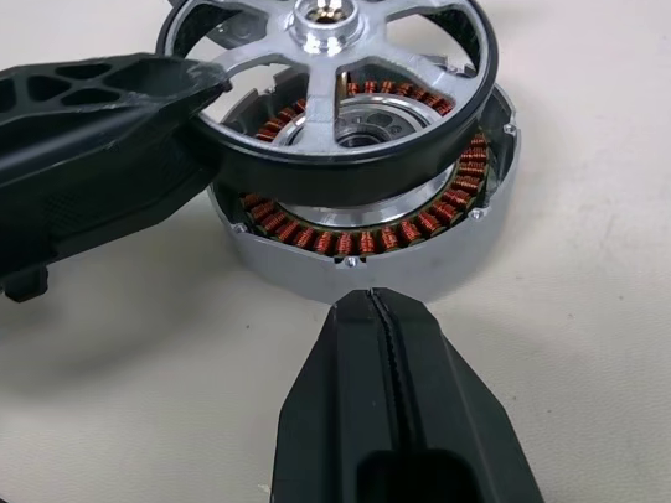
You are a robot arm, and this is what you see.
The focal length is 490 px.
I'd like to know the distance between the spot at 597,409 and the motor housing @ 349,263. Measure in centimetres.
7 cm
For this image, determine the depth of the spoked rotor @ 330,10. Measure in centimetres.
12 cm
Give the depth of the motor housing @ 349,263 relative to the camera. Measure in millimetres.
128 mm
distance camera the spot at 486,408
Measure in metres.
0.07 m
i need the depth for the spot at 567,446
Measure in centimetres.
12 cm
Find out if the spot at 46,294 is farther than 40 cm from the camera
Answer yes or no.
No
